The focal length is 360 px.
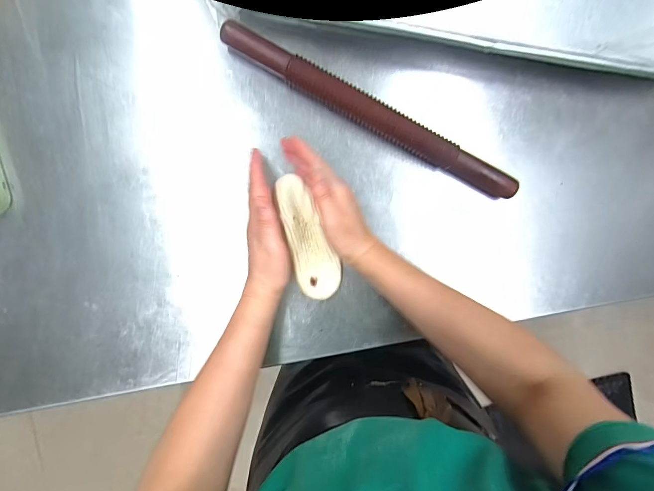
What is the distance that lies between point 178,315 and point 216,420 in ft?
0.542

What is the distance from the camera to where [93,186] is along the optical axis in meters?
0.438

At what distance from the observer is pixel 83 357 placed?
439mm

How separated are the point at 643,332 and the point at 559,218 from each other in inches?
50.80

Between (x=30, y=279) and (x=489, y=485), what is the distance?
524 mm

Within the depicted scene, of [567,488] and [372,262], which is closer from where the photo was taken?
[567,488]

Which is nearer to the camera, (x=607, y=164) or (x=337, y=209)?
(x=337, y=209)

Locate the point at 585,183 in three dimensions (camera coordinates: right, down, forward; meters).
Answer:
(0.339, -0.082, 0.467)

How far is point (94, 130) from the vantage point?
1.426 feet

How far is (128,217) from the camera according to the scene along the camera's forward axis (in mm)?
440

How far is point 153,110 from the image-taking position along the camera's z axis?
1.445 feet

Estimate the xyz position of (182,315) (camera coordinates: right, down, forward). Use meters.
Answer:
(-0.181, 0.088, 0.447)

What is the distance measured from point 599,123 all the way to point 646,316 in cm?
127.6

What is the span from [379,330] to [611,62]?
0.433 m

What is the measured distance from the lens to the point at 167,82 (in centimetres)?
44.0

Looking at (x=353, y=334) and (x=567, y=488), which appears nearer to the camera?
(x=567, y=488)

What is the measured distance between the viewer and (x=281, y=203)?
421 mm

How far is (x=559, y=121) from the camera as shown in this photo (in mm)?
466

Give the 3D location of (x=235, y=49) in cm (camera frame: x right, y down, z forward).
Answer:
(-11.2, -23.9, 43.3)

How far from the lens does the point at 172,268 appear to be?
445 mm

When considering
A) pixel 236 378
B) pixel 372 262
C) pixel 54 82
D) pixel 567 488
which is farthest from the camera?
pixel 54 82

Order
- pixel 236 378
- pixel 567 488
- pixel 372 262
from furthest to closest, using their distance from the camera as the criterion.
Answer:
pixel 372 262 → pixel 236 378 → pixel 567 488

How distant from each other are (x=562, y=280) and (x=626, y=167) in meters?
0.171
